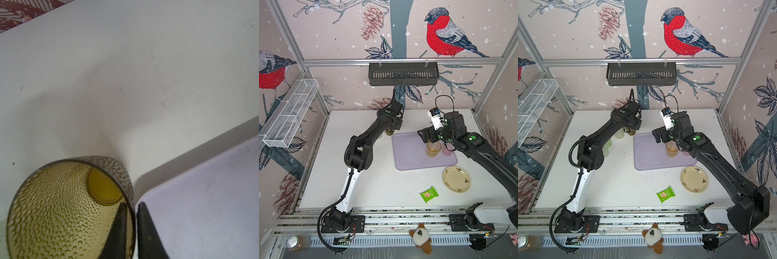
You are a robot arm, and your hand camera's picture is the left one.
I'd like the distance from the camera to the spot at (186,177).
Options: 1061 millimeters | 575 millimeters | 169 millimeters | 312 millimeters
169 millimeters
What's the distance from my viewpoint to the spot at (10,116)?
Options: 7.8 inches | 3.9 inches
7.8 inches
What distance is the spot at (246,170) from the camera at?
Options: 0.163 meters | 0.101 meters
0.163 meters
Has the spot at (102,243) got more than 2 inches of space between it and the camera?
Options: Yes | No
Yes
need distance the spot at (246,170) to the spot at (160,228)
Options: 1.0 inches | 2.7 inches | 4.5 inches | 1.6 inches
4.5 inches
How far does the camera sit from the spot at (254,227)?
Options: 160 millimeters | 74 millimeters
160 millimeters
